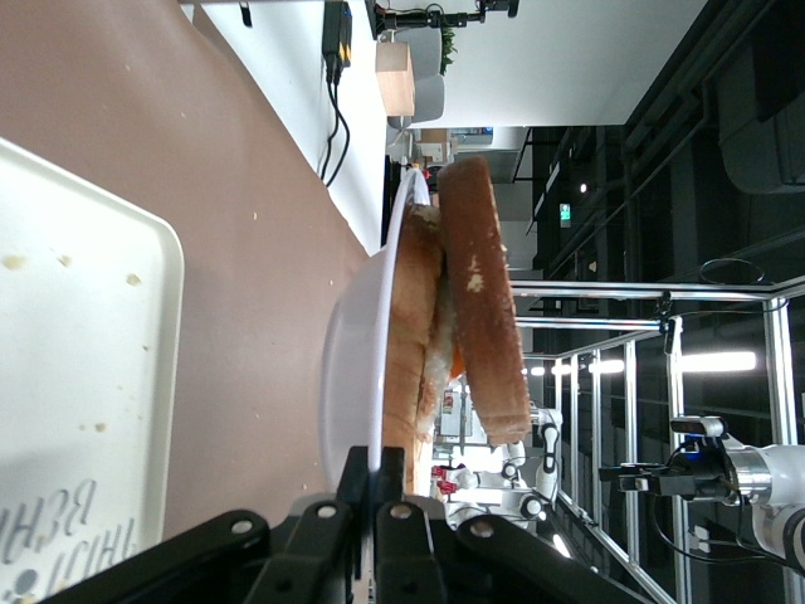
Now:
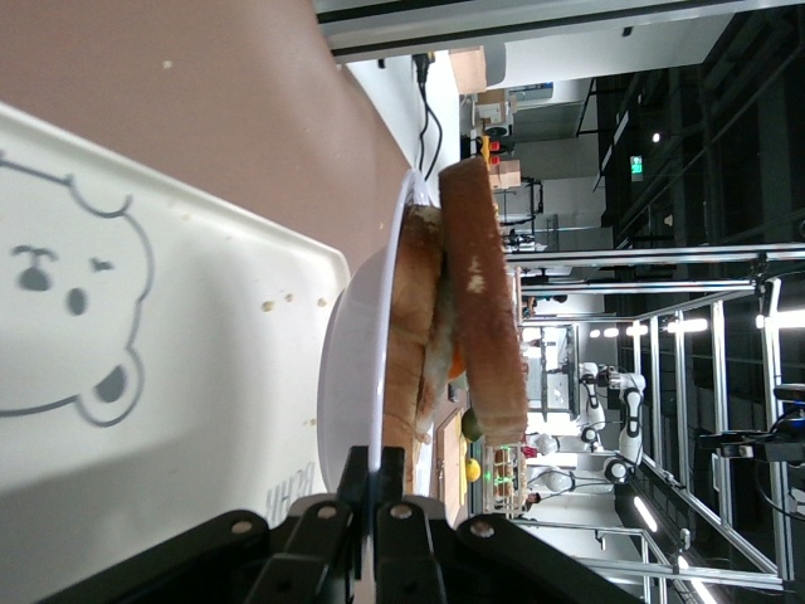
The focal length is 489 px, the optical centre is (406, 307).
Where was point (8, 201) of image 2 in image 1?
out of view
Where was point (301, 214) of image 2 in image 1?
[106, 165]
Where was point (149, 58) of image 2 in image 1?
out of view
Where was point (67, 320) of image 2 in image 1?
out of view
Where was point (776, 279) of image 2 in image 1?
[678, 318]
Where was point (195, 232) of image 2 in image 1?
out of view
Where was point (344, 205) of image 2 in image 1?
[190, 176]
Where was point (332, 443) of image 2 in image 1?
moved
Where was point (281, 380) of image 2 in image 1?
[34, 365]
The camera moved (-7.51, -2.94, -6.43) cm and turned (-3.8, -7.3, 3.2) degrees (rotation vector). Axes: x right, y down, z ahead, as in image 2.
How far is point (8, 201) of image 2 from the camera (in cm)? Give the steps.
Same point in image 1: out of view, so can't triangulate
Depth by eye ≈ 16.5 cm
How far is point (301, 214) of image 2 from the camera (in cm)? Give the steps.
Same point in image 1: (106, 165)
Lens distortion: small
Corrected for the turn = (106, 165) rotated by (3.8, 7.3, -3.2) degrees = (173, 155)
Parallax in x = 173 − 301 = -128 px
Pixels from centre = 173 − 406 = -233 px
Depth = (focal length × move right − pixels from centre × move ahead) / parallax = (489 × (-7.51) − (-233) × (-6.43)) / (-128) = (-3672.39 − 1498.19) / (-128) = -5170.58 / (-128) = 40.4 cm
